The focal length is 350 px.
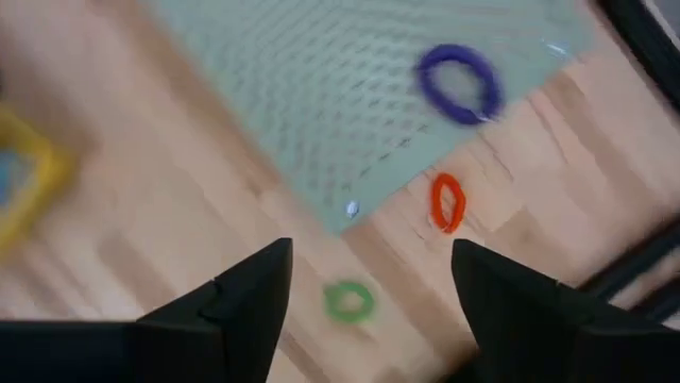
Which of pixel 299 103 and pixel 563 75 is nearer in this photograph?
pixel 299 103

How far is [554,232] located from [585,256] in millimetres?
46

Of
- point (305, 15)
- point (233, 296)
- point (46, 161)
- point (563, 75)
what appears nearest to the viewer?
point (233, 296)

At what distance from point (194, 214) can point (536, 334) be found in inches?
14.17

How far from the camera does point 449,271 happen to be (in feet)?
1.231

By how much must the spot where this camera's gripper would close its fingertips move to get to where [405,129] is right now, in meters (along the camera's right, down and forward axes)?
(0.033, -0.061, 0.121)

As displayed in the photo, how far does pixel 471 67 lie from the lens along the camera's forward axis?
226 millimetres

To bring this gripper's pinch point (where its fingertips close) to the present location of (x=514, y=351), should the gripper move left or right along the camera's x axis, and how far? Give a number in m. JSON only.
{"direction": "right", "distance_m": 0.027}

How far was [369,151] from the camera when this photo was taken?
232mm

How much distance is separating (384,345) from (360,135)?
25.6 cm

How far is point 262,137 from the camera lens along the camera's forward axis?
0.754 ft

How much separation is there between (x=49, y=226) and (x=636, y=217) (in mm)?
639

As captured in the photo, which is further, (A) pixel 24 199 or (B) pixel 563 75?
(B) pixel 563 75

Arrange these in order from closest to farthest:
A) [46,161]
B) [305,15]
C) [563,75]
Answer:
1. [305,15]
2. [46,161]
3. [563,75]

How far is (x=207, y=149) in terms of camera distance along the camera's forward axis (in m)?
0.366

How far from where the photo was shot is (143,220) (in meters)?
0.370

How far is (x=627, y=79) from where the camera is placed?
36.6cm

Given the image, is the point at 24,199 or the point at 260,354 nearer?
the point at 260,354

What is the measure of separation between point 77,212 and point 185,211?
0.117m

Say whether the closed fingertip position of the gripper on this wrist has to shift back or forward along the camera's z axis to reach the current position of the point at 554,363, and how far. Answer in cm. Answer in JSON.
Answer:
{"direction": "back", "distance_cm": 4.7}

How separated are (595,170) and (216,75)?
39.1 centimetres

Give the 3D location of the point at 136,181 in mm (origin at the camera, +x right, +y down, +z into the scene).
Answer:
(-218, -12, 368)

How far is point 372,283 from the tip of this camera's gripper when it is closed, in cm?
27.9

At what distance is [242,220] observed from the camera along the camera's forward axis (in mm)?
371

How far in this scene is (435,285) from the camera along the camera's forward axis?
37.6 cm

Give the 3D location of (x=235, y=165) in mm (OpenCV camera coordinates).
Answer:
(-111, -29, 367)

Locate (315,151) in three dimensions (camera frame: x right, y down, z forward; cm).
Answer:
(-1.7, -2.7, 23.2)
